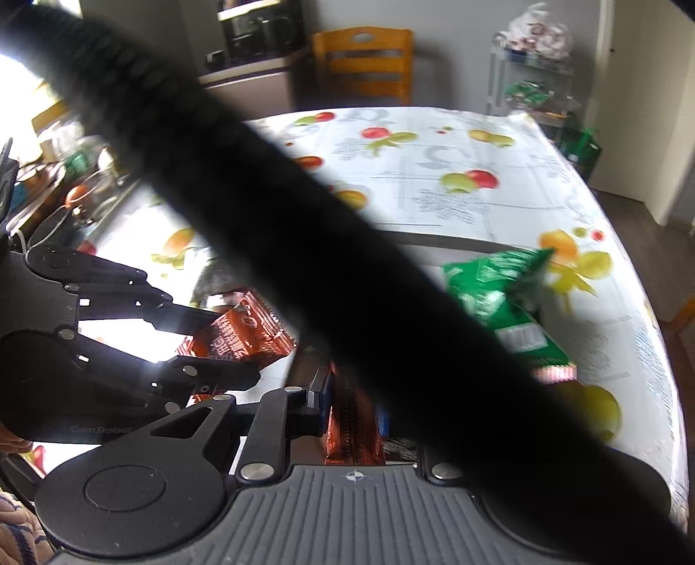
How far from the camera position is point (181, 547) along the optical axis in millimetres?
31

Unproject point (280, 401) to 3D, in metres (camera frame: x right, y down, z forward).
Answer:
(-0.024, 0.033, 0.096)

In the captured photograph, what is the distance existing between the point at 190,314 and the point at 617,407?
352mm

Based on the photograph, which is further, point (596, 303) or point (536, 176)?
point (536, 176)

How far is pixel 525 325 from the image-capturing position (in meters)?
0.195

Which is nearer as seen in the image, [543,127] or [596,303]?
[596,303]

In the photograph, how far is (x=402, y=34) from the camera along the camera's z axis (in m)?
1.011

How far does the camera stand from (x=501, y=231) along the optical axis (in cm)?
36.2

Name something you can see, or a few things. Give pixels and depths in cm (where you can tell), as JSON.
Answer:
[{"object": "bar", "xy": [352, 428]}, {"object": "green packet", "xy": [504, 304], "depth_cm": 20.1}, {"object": "thick black cable", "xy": [348, 261]}]

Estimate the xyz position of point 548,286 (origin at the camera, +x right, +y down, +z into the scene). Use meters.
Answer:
(0.208, -0.012, 0.305)

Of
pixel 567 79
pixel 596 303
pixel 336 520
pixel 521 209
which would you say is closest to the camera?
pixel 336 520

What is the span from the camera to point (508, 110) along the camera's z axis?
3.756 feet

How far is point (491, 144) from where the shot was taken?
50.8 centimetres

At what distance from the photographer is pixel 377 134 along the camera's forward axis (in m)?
0.555

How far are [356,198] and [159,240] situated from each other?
303mm

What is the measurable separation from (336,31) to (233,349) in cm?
147.7

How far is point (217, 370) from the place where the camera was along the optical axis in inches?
6.12

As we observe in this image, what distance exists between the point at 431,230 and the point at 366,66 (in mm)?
1225
